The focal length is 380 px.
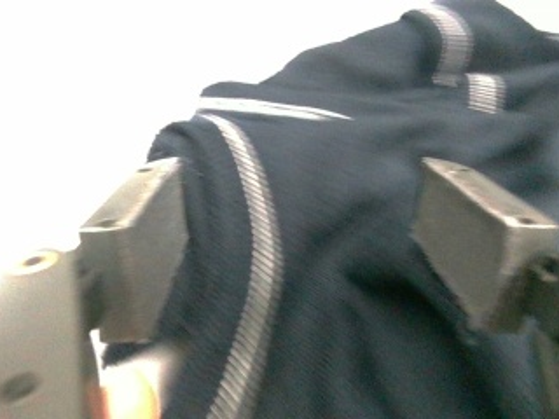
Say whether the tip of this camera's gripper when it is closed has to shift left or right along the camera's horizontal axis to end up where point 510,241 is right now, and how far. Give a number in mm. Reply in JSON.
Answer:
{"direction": "right", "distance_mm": 40}

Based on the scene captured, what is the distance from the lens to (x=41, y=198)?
0.18m

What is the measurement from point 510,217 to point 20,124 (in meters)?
0.23

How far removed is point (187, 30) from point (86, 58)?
72 millimetres

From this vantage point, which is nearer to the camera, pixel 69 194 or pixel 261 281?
pixel 261 281

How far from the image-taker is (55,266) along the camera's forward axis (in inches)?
2.75

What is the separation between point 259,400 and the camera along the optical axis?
0.12 metres

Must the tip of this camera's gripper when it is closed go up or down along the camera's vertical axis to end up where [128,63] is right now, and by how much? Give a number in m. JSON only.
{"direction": "up", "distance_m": 0.089}

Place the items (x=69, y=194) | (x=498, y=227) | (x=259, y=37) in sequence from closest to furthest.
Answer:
1. (x=498, y=227)
2. (x=69, y=194)
3. (x=259, y=37)

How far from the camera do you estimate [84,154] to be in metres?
0.20

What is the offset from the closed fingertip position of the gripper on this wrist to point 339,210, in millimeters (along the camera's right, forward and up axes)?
(17, 35, -5)

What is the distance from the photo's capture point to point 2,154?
190 millimetres

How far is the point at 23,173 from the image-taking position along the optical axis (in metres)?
0.18

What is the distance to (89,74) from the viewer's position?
233 millimetres

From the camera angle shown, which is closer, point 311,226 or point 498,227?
point 498,227

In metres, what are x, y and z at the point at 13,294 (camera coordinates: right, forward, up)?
(-0.045, 0.063, -0.014)

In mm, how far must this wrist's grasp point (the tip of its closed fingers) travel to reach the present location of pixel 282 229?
30

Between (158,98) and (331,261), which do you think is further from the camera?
(158,98)

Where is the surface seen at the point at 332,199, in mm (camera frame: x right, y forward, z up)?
(20, 143, 4)

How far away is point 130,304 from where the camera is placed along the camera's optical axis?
77mm

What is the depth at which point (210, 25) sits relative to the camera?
27.9 cm

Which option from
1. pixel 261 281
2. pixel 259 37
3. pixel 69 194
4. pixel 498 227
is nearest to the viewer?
pixel 498 227

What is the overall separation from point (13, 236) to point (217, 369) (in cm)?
11.4

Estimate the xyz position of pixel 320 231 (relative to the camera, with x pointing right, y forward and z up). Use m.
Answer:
(0.015, 0.140, -0.008)

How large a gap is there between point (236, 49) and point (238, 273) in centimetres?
19.1

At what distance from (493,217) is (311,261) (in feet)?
0.23

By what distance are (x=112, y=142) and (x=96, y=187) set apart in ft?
0.10
